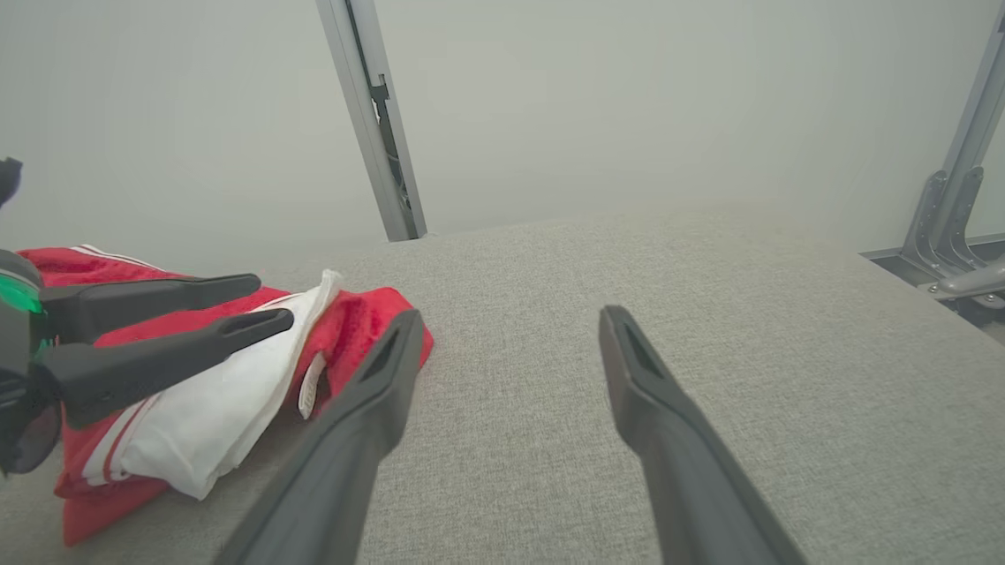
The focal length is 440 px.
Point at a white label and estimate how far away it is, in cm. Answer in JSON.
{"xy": [306, 400], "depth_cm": 23.6}
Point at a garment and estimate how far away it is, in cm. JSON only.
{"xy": [177, 440], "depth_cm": 19.8}
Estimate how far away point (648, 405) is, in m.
0.077
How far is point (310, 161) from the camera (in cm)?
67.3
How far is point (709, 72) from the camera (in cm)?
64.1
